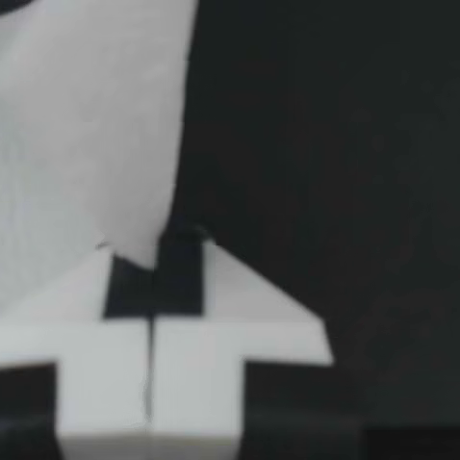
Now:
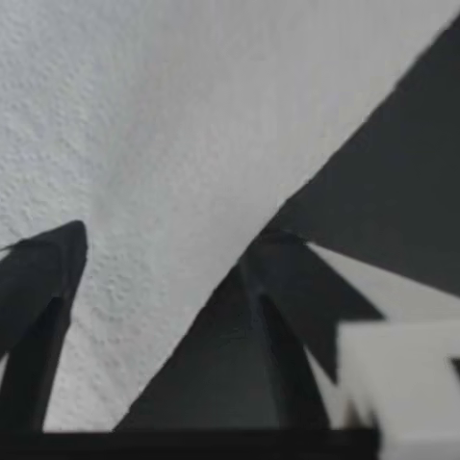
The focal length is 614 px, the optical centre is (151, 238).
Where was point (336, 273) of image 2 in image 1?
on the gripper
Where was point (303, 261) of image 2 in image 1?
on the gripper
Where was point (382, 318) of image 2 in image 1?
on the gripper
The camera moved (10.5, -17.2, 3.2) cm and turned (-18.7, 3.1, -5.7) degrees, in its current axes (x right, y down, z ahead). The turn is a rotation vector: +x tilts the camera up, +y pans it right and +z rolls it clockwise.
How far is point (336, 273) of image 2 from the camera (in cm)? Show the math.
Same point in image 1: it moves with the camera, so can't triangulate
Depth ≈ 8.3 cm
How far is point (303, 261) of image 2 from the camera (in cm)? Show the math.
Same point in image 1: it moves with the camera, so can't triangulate
Depth ≈ 9.1 cm
